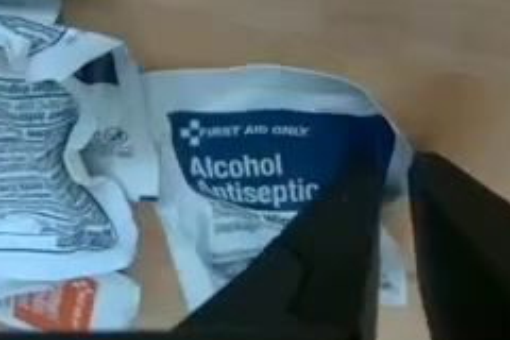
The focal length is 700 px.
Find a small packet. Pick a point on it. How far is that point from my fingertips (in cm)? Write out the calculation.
Where the fingertips would meet: pixel (414, 195), depth ~ 10.9 cm
Small packet: pixel (260, 128), depth ~ 10.2 cm
Ahead = object depth - fingertip depth = 10.2 - 10.9 = -0.7 cm
Right of the fingertips ~ -2.3 cm
Down from the fingertips ~ -1.1 cm
Total distance = sqrt(ahead**2 + right**2 + down**2) = sqrt((-0.7)**2 + (-2.3)**2 + (-1.1)**2) = 2.6 cm
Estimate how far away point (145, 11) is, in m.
0.098
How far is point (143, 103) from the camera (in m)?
0.101
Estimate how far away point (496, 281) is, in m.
0.069
